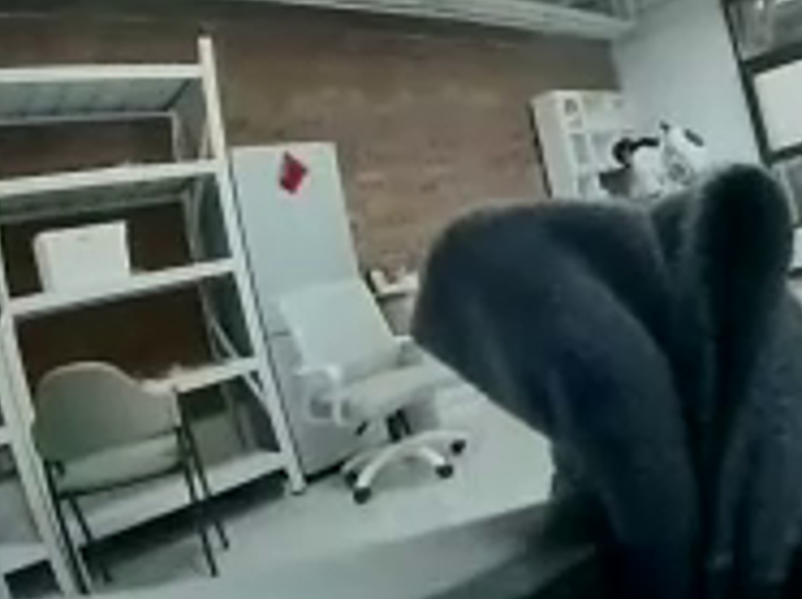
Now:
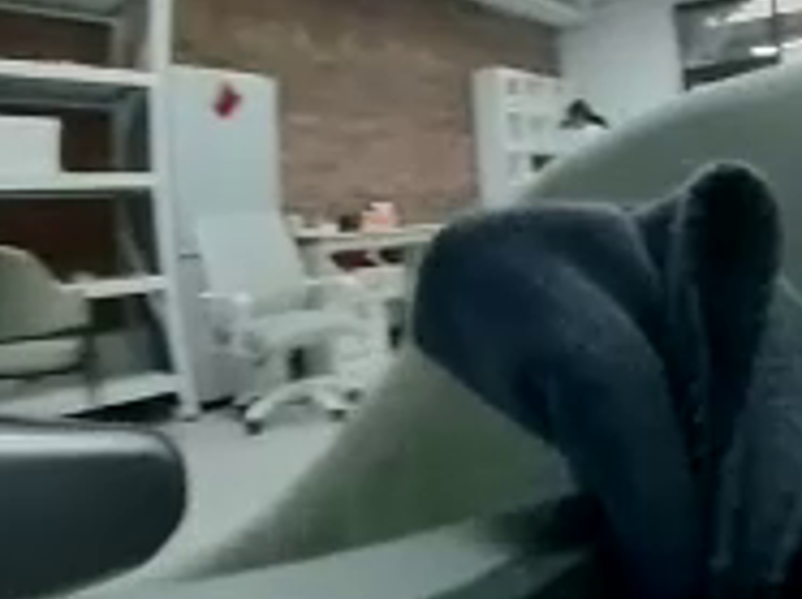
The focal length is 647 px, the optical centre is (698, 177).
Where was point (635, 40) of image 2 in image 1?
[688, 40]
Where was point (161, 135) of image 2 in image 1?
[232, 219]
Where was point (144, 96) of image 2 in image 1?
[210, 183]
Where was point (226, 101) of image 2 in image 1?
[291, 173]
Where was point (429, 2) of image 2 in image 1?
[477, 38]
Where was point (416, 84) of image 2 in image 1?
[477, 122]
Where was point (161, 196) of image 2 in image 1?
[241, 278]
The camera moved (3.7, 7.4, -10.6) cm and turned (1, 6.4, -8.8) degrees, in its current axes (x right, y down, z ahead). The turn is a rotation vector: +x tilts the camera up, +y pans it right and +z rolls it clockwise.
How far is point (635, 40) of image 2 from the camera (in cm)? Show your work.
Same point in image 1: (688, 40)
Lens distortion: small
Without the rotation = (688, 40) rotated by (-1, -6.4, 8.8) degrees = (636, 45)
Shift in y = 45 - 40 = 5 px, too small to triangulate
Depth ≈ 564.6 cm
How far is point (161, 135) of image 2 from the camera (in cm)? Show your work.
Same point in image 1: (232, 219)
Lens distortion: too large to triangulate
Depth ≈ 228.7 cm
